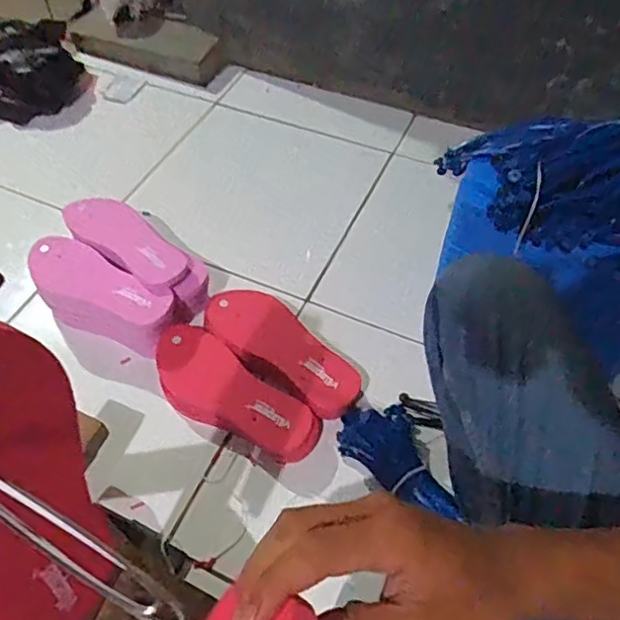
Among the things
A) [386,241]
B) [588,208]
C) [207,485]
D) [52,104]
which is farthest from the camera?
[52,104]

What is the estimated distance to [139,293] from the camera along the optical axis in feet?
2.613

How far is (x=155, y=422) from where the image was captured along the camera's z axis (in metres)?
0.779

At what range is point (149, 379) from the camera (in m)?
0.845

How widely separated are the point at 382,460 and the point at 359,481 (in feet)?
0.124

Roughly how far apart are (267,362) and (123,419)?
0.204 meters

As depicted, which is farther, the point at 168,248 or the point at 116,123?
the point at 116,123

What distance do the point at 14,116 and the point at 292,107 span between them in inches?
21.81

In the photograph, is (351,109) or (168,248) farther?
(351,109)

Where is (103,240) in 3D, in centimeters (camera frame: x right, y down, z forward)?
(-30.1, -10.1, 84.2)

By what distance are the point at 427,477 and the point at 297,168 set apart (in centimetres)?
63.4

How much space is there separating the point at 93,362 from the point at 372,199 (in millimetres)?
463

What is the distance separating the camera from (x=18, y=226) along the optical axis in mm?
1011

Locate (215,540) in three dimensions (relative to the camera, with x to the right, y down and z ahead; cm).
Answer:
(-11.2, 26.9, 70.1)

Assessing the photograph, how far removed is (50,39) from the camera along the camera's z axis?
119.2 cm

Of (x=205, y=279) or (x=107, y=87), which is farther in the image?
(x=107, y=87)

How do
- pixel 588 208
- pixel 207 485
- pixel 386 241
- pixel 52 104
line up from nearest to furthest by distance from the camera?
1. pixel 588 208
2. pixel 207 485
3. pixel 386 241
4. pixel 52 104

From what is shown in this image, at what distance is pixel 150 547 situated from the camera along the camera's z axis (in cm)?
69.6

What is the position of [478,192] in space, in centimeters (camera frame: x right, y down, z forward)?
(18.8, -13.2, 66.1)

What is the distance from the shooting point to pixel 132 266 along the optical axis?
81.9 centimetres

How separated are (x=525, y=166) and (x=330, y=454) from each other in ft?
1.340

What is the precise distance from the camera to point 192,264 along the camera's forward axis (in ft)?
2.745

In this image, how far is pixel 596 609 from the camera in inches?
13.66
